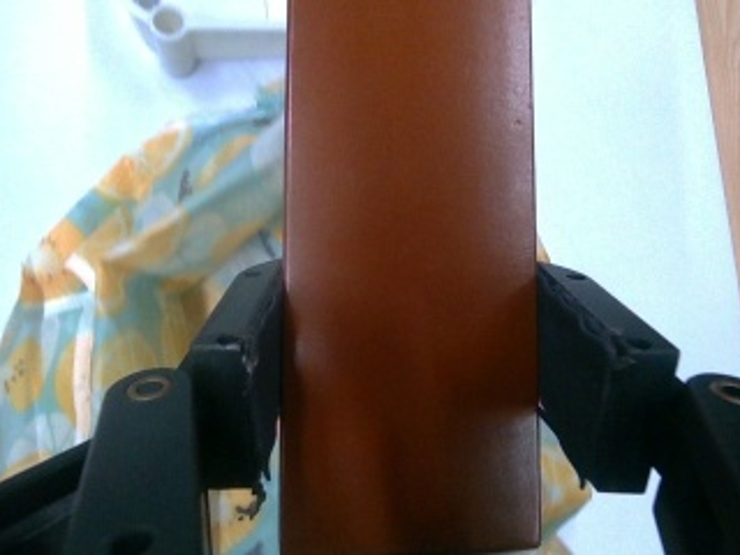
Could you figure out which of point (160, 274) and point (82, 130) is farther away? point (82, 130)
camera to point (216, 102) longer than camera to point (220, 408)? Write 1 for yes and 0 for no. 1
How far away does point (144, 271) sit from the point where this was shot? roughly 183mm
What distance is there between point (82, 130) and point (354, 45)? roughly 206mm
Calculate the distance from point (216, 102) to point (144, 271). roughly 111mm
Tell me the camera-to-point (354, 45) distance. roughly 84mm
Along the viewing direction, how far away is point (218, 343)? roughly 66mm
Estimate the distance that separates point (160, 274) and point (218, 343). roughly 142mm
